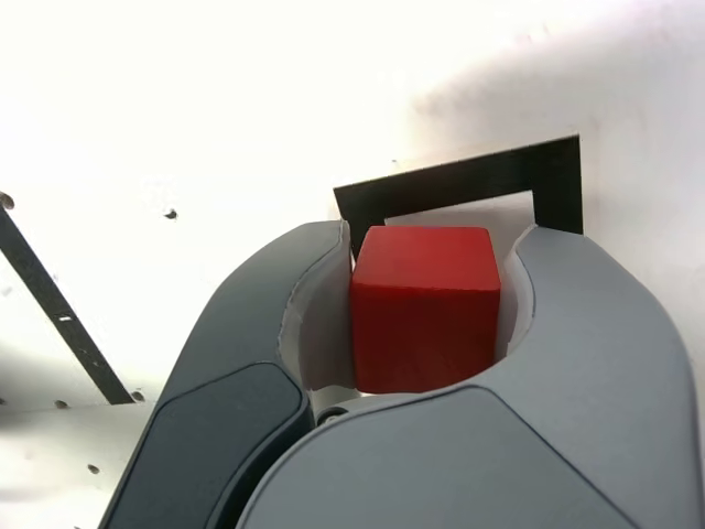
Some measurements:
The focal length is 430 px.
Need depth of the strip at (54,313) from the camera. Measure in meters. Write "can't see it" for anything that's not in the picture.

approximately 0.250 metres

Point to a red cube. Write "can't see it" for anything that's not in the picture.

(424,306)

